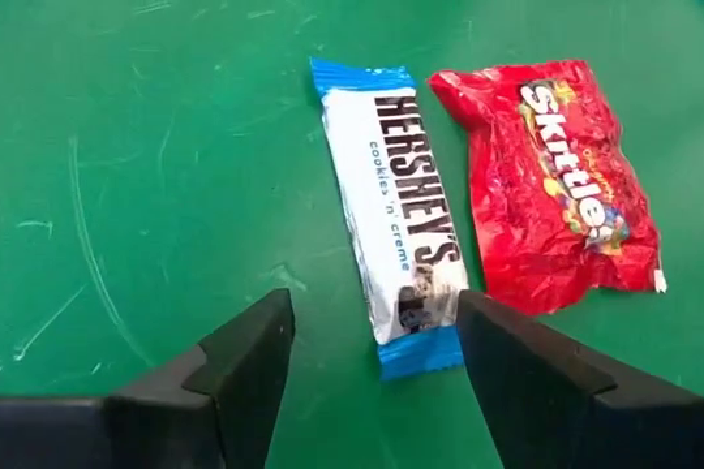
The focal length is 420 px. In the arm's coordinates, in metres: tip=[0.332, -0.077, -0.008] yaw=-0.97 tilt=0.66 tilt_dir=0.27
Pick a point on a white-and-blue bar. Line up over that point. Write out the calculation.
White-and-blue bar: at (396, 215)
Spot straight below the gripper: (379, 311)
Gap right in the image ≈ 0.004 m
Gap up in the image ≈ 0.025 m
Image right, in the arm's axes = (cos(yaw), sin(yaw)) = (cos(-0.97), sin(-0.97)) = (0.565, -0.825)
Image up, in the arm's axes = (-sin(yaw), cos(yaw)) = (0.825, 0.565)
Move = gap right × image right + gap up × image up = 0.004 × (0.565, -0.825) + 0.025 × (0.825, 0.565) = (0.023, 0.011) m
Target = tip + move = (0.332, -0.077) + (0.023, 0.011) = (0.355, -0.066) m
Length of the move = √(0.023² + 0.011²) = 0.025 m
Lined up to begin with (within 0.02 m)? 0.025 ≥ 0.02, so no
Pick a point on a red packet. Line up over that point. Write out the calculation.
Red packet: at (553, 183)
Spot straight below the gripper: (379, 311)
Gap right in the image ≈ 0.053 m
Gap up in the image ≈ 0.038 m
Image right, in the arm's axes = (cos(yaw), sin(yaw)) = (cos(-0.97), sin(-0.97)) = (0.565, -0.825)
Image up, in the arm's axes = (-sin(yaw), cos(yaw)) = (0.825, 0.565)
Move = gap right × image right + gap up × image up = 0.053 × (0.565, -0.825) + 0.038 × (0.825, 0.565) = (0.061, -0.022) m
Target = tip + move = (0.332, -0.077) + (0.061, -0.022) = (0.393, -0.099) m
Length of the move = √(0.061² + (-0.022)²) = 0.065 m
Lined up to begin with (within 0.02 m)? 0.065 ≥ 0.02, so no
